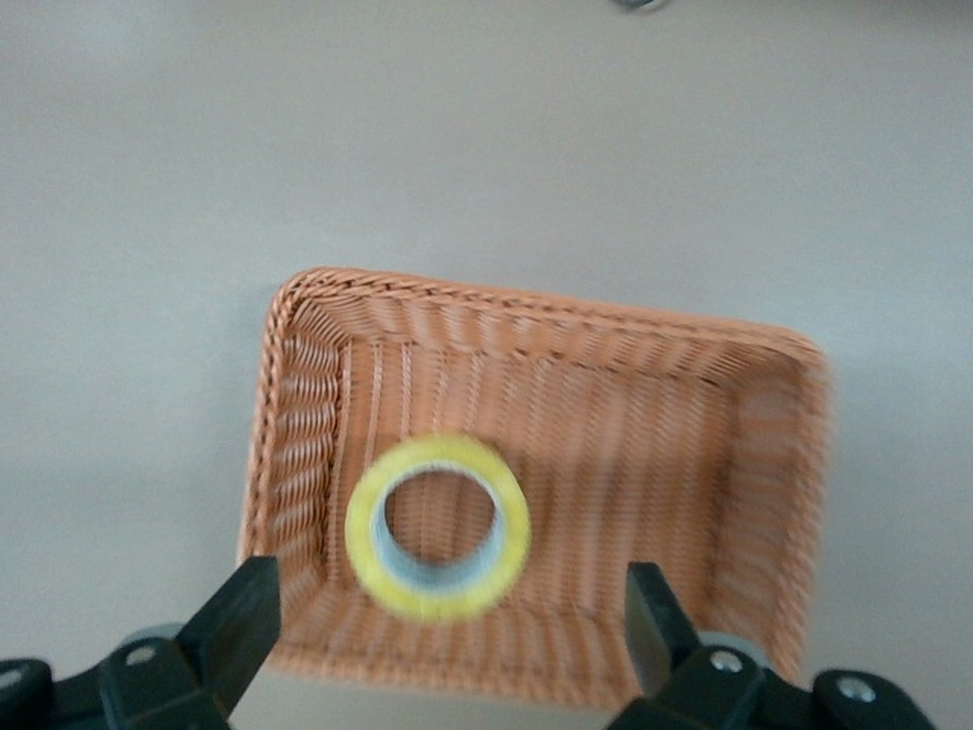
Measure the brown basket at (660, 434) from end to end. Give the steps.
Physical span ~ 34.8 cm
Opposite edges: (250, 463), (818, 527)
Span in pixels = sqrt((818 - 250)**2 + (527 - 463)**2) = 572 px
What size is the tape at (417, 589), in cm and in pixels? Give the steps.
Physical span ~ 11.4 cm
Opposite edges: (437, 435), (437, 621)
Span in pixels = 621 - 435 = 186 px
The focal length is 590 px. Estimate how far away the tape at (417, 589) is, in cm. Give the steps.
Distance from the camera = focal length * physical span / span in pixels = 590 * 11.4 / 186 = 36.2 cm
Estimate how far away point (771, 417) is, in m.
0.385
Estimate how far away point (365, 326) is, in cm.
39.3
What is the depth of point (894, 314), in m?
0.424
